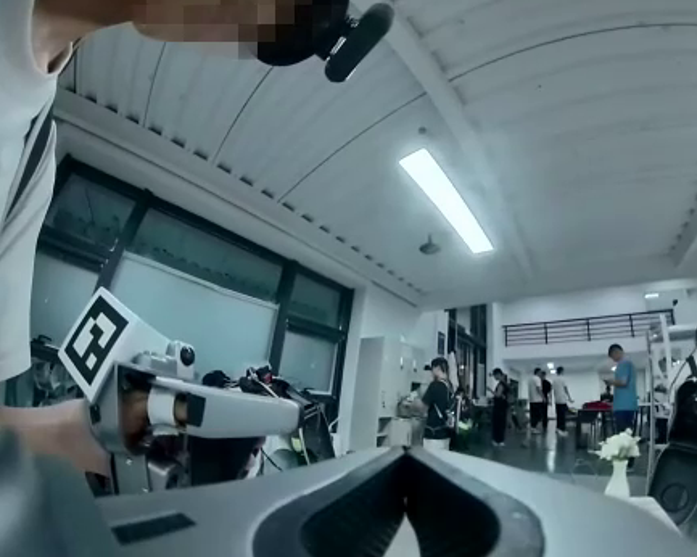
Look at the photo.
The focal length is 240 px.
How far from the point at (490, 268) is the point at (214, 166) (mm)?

3274mm

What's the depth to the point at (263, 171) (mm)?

2188mm

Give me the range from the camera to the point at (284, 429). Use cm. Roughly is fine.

16cm

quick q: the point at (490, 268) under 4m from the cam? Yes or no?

yes

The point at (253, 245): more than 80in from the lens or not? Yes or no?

yes

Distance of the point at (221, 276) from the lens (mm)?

2588mm

